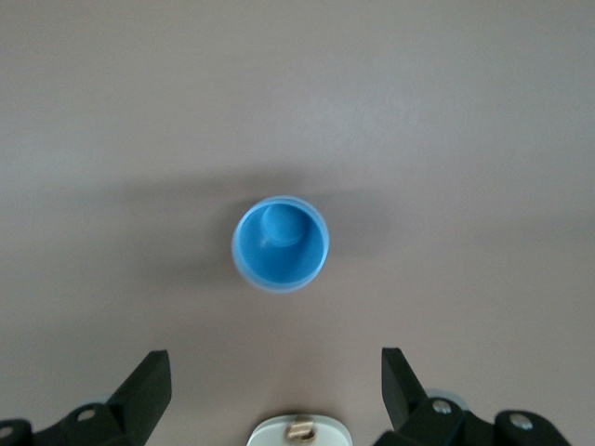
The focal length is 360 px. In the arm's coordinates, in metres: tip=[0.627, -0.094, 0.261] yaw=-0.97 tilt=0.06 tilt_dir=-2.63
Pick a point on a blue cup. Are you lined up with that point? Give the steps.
Blue cup: pixel (280, 243)
Spot straight below the gripper: (289, 238)
Error right in the image ≈ -0.011 m
Error up in the image ≈ -0.007 m
Image right, in the arm's axes = (cos(yaw), sin(yaw)) = (cos(-0.97), sin(-0.97)) = (0.565, -0.825)
Image up, in the arm's axes = (-sin(yaw), cos(yaw)) = (0.825, 0.565)
Move = error right * image right + error up * image up = -0.011 * (0.565, -0.825) + (-0.007) * (0.825, 0.565) = (-0.012, 0.005) m
New position = tip + move = (0.627, -0.094) + (-0.012, 0.005) = (0.615, -0.089) m
Distance to move = sqrt((-0.012)^2 + 0.005^2) = 0.013 m
Lined up (within 0.02 m)? 0.013 < 0.02, so yes
